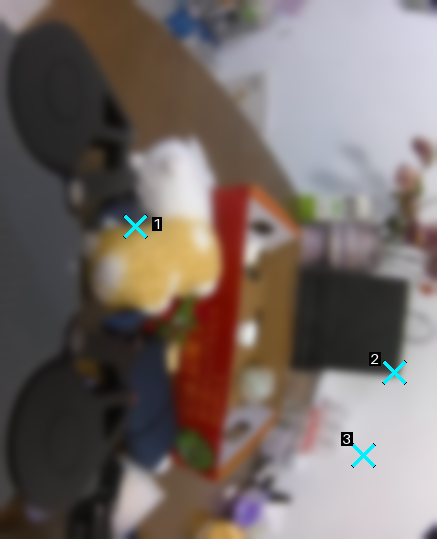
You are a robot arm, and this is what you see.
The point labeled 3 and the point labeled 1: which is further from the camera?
That's the point labeled 3.
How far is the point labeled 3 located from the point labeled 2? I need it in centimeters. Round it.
I get 34 cm.
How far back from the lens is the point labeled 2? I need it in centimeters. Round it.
46 cm.
